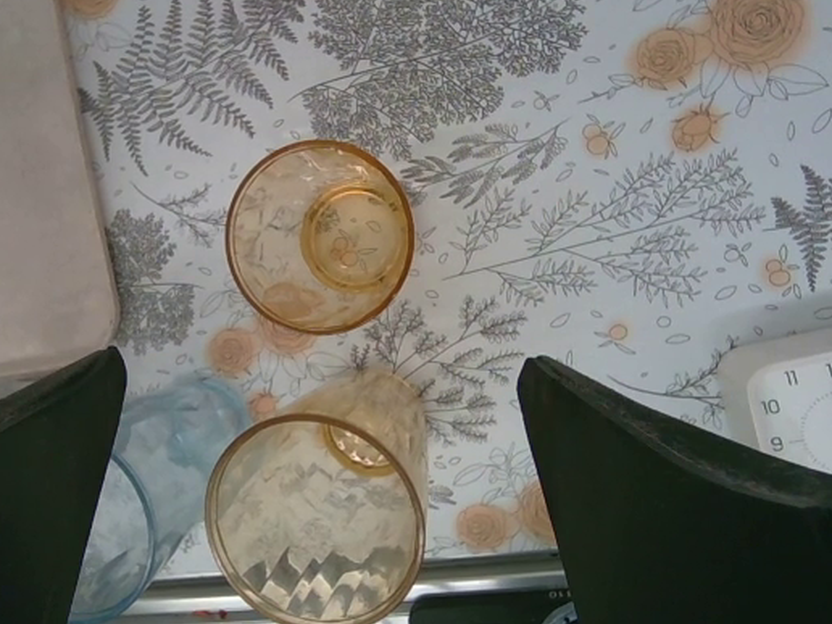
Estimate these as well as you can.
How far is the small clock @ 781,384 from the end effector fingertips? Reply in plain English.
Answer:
The straight-line distance between the gripper tips and the small clock @ 781,384 is 9.9 inches.
